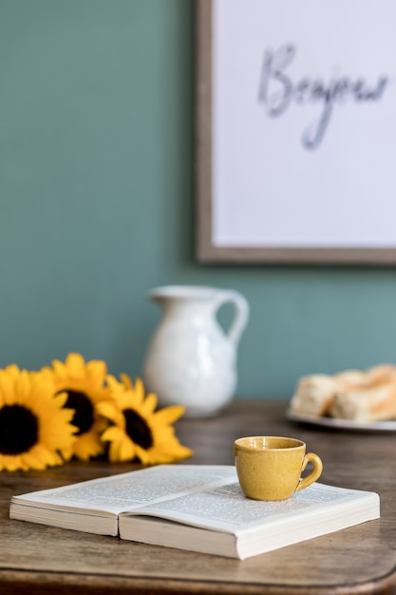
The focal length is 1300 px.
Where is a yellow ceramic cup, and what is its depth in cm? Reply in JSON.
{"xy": [273, 467], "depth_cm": 105.4}
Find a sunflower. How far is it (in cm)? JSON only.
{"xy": [82, 401], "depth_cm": 132.1}
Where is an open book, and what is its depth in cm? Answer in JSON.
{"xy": [195, 510], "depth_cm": 102.8}
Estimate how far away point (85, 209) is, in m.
1.794
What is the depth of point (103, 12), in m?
1.779
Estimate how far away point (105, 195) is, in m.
1.789
